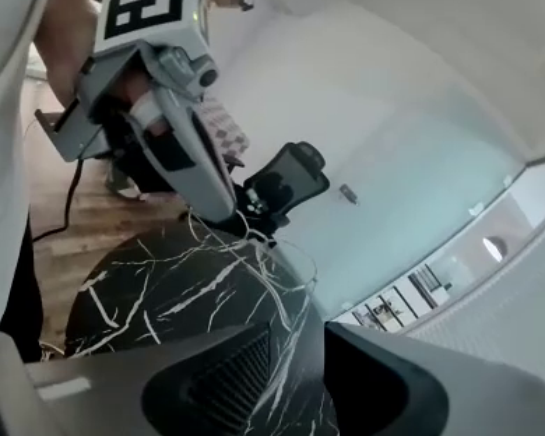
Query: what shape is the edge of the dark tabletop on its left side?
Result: it's curved, like part of a circle.
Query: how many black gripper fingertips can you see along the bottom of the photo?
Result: there are two of them.
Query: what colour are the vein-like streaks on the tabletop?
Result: white
Query: Is the table near <155, 294> or the point at <267, 101> the nearer one?
Result: table near <155, 294>
